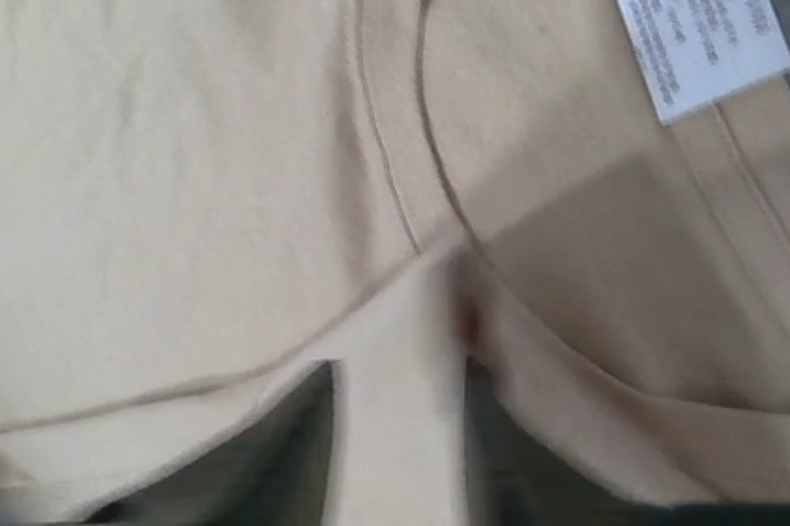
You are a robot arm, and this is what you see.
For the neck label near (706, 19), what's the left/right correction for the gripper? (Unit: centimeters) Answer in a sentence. The left/right displacement of the neck label near (706, 19) relative to the tool tip is 6.6 centimeters to the right.
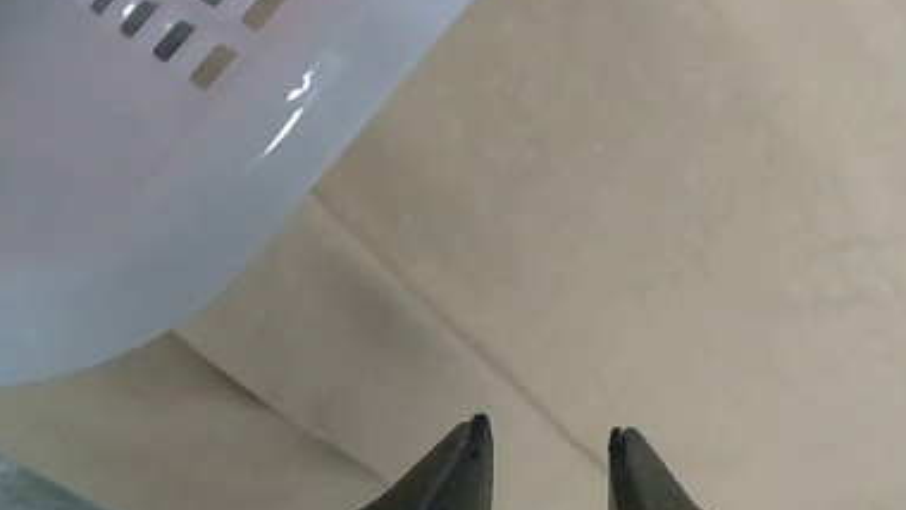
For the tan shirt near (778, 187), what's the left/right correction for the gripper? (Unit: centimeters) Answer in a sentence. The left/right displacement of the tan shirt near (778, 187) relative to the tool tip is 6.7 centimeters to the right.
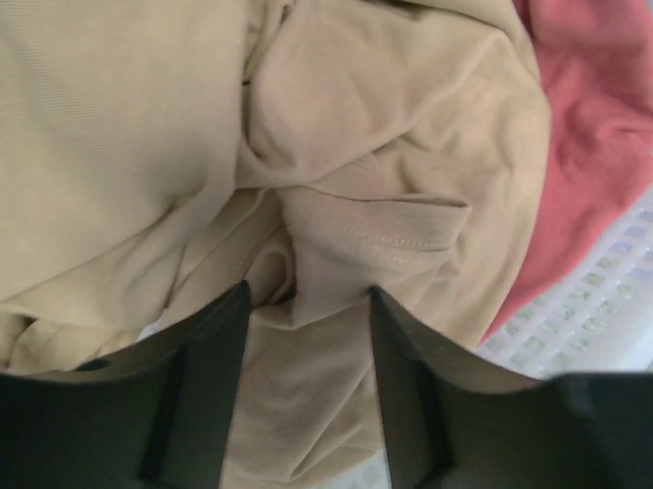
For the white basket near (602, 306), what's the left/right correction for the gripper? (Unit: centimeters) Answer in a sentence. The left/right displacement of the white basket near (602, 306) relative to the tool tip is 12.6 centimeters to the right.
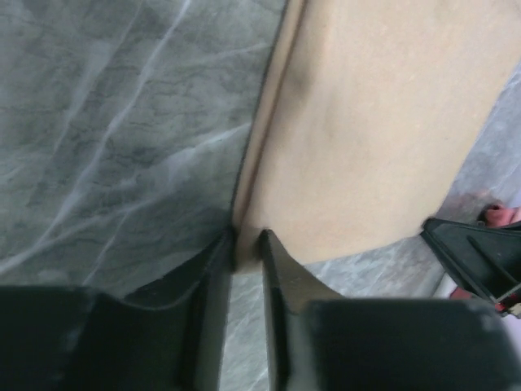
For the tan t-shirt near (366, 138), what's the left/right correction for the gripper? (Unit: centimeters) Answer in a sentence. The left/right displacement of the tan t-shirt near (366, 138) relative to the tool tip is 6.4 centimeters to the right.
